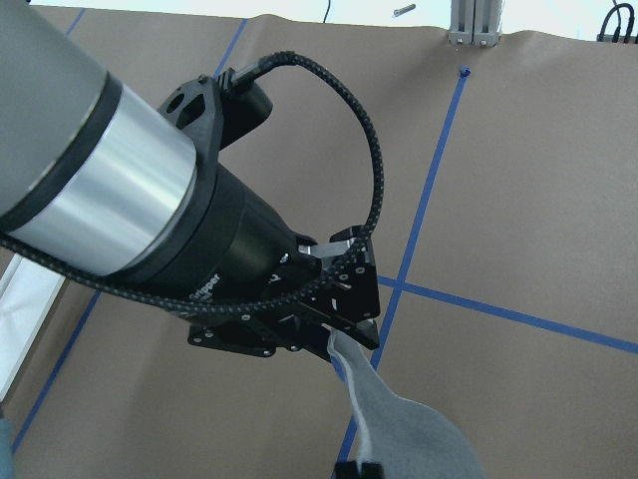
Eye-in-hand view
Question: Let me know the depth of the point at (391, 425).
Options: 0.068 m | 0.215 m | 0.147 m | 0.100 m
Answer: 0.215 m

Question: For this image, is the point at (30, 67) less than 0.07 m away from the camera?
Options: Yes | No
Answer: No

Question: i need the depth for the point at (239, 463)
Options: 0.308 m | 0.508 m
Answer: 0.508 m

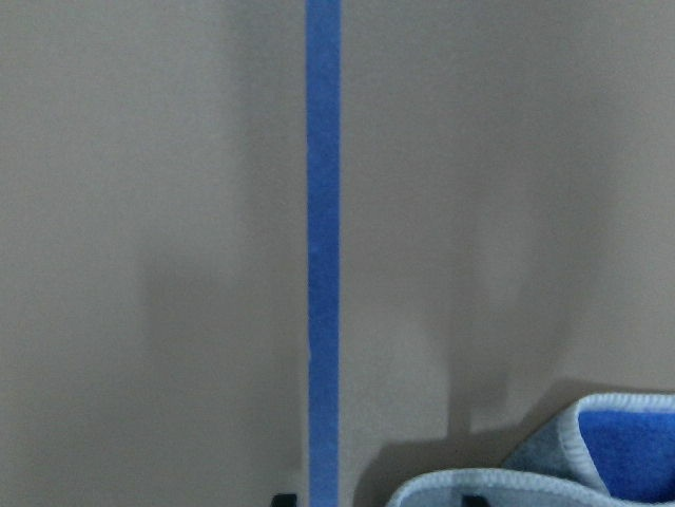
Question: Let me know the depth of the point at (351, 342).
Options: 0.163 m | 0.077 m
Answer: 0.163 m

Question: For this image, is the point at (319, 266) less than 0.064 m away from the camera?
Options: No | Yes
Answer: No

Question: i need the depth for the point at (346, 193)
Options: 0.153 m | 0.098 m
Answer: 0.153 m

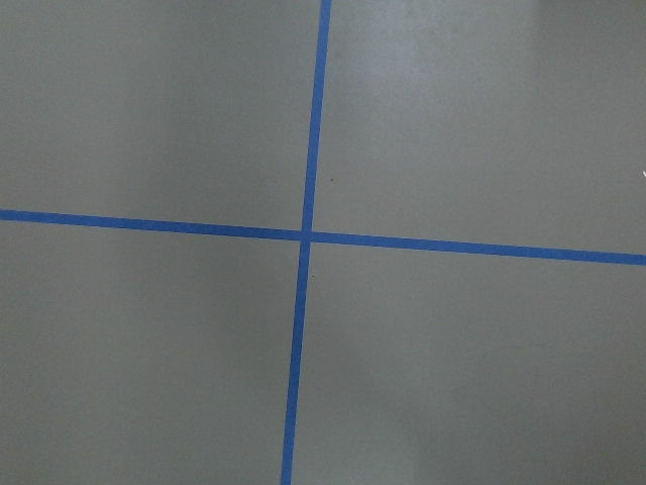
Question: Let me know the depth of the point at (512, 190).
Options: 0.453 m | 0.293 m
Answer: 0.453 m

Question: For this image, is the point at (575, 220) less than 1 m away from the camera?
Options: Yes | No
Answer: Yes

Question: i need the depth for the point at (124, 233)
Options: 0.265 m | 0.789 m | 0.458 m | 1.360 m
Answer: 0.458 m

